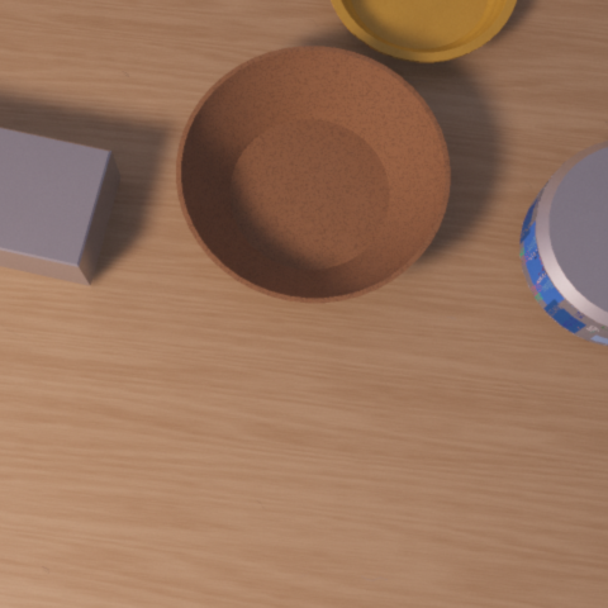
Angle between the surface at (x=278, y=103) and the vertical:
40 deg
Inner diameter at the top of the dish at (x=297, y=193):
4.4 in
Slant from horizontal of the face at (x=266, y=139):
1 deg
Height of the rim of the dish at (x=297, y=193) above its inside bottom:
1.1 in
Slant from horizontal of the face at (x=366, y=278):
55 deg
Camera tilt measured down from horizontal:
76 deg
